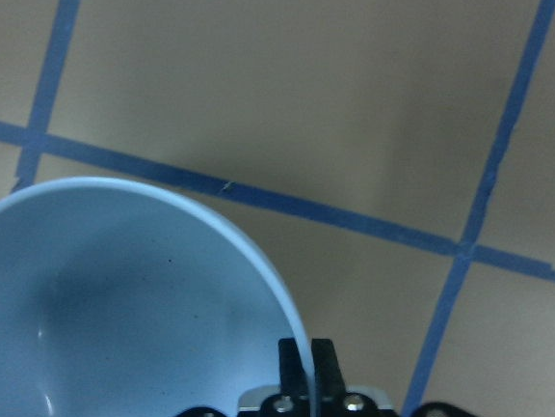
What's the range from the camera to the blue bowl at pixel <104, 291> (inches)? Looks like 7.4 inches.
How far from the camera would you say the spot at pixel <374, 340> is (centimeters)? About 25.5 centimeters from the camera.
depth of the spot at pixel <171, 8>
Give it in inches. It's 8.8 inches away.
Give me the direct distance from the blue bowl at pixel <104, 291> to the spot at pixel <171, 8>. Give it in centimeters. Roughly 14.2 centimeters in a straight line.
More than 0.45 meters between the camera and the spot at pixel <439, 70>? no
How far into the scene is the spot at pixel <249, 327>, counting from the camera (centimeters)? It's about 18.5 centimeters away.
